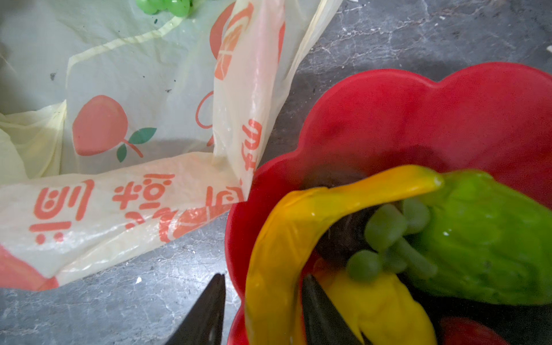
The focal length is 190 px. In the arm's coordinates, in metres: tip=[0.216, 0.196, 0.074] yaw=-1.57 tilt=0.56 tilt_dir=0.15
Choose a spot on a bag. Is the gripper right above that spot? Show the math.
Bag: pixel (142, 94)
Spot straight below the gripper: (261, 283)
Gap right in the image ≈ -0.114 m
Gap up in the image ≈ 0.124 m
Image right, in the arm's axes = (cos(yaw), sin(yaw)) = (cos(-1.57), sin(-1.57)) = (0.001, -1.000)
Image up, in the arm's axes = (-sin(yaw), cos(yaw)) = (1.000, 0.001)
Move = gap right * image right + gap up * image up = -0.114 * (0.001, -1.000) + 0.124 * (1.000, 0.001) = (0.124, 0.114) m
New position = tip + move = (0.216, 0.196) + (0.124, 0.114) = (0.340, 0.310) m
Distance to move = sqrt(0.124^2 + 0.114^2) = 0.168 m
Lined up (within 0.02 m)? 0.168 >= 0.02, so no
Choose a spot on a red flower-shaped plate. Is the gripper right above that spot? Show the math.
Red flower-shaped plate: pixel (389, 119)
Spot straight below the gripper: (261, 283)
Gap right in the image ≈ 0.082 m
Gap up in the image ≈ 0.086 m
Image right, in the arm's axes = (cos(yaw), sin(yaw)) = (cos(-1.57), sin(-1.57)) = (0.001, -1.000)
Image up, in the arm's axes = (-sin(yaw), cos(yaw)) = (1.000, 0.001)
Move = gap right * image right + gap up * image up = 0.082 * (0.001, -1.000) + 0.086 * (1.000, 0.001) = (0.086, -0.082) m
New position = tip + move = (0.216, 0.196) + (0.086, -0.082) = (0.302, 0.114) m
Distance to move = sqrt(0.086^2 + (-0.082)^2) = 0.119 m
Lined up (within 0.02 m)? 0.119 >= 0.02, so no
